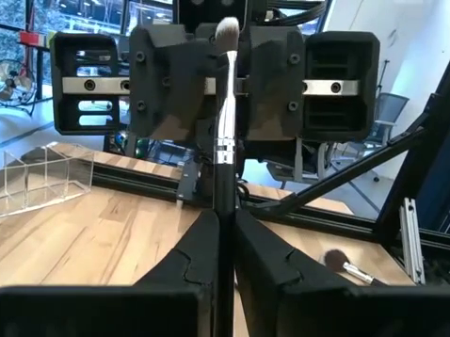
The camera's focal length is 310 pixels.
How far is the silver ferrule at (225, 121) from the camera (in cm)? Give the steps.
Actual size ≈ 3.8 cm
Opposite edges: (224, 163), (228, 51)
Size in the image = √((228 − 224)² + (163 − 51)²) = 112 px
Depth = focal length × actual size ÷ size in the image = 310 × 3.8 ÷ 112 = 10.5 cm
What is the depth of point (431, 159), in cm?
53.9
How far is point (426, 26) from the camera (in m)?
3.337
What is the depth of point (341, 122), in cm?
18.9
